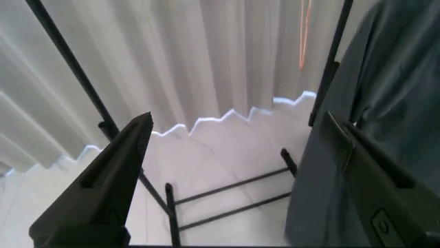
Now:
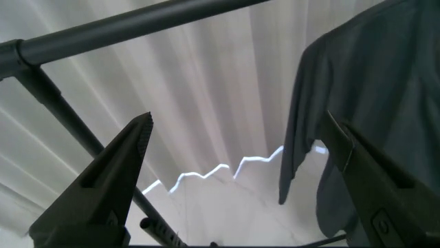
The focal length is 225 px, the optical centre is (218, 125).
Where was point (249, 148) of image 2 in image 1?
[204, 108]
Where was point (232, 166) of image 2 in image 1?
[188, 125]
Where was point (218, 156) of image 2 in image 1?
[176, 114]
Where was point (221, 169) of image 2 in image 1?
[178, 128]
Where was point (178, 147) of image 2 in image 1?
[138, 104]
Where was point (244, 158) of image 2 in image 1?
[199, 119]
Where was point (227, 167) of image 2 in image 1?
[184, 126]
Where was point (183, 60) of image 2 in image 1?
[141, 18]
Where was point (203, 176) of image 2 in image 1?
[162, 134]
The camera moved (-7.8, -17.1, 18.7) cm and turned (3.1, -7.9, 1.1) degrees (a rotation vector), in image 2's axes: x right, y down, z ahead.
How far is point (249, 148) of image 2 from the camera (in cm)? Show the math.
Match in image 1: (204, 108)
Lens distortion: small
Corrected for the turn = (204, 108) rotated by (-3.1, 7.9, -1.1) degrees = (235, 120)
Disparity in y = 120 - 148 = -28 px
Pixels from centre = 120 - 125 = -5 px
Depth = (focal length * move down - pixels from centre * move ahead) / disparity = (225 * (-17.1) - (-5) * 18.7) / (-28) = (-3847.5 - (-93.5)) / (-28) = -3754 / (-28) = 134.1 cm
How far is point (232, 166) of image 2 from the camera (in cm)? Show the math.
Match in image 1: (188, 125)
Lens distortion: small
Corrected for the turn = (188, 125) rotated by (-3.1, 7.9, -1.1) degrees = (219, 137)
Disparity in y = 137 - 166 = -29 px
Pixels from centre = 137 - 125 = 12 px
Depth = (focal length * move down - pixels from centre * move ahead) / disparity = (225 * (-17.1) - 12 * 18.7) / (-29) = (-3847.5 - 224.4) / (-29) = -4071.9 / (-29) = 140.4 cm
